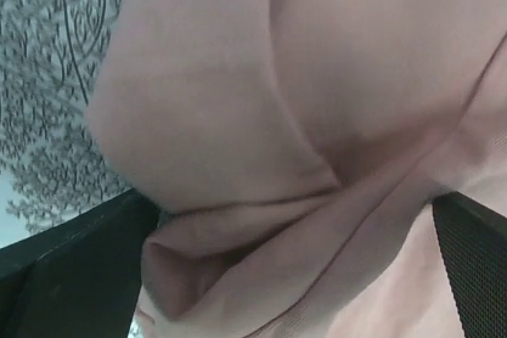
From the tips of the fingers, how far is it to the pink cloth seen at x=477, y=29? Use metres. Tell me briefly.

Distance is 0.073 m.

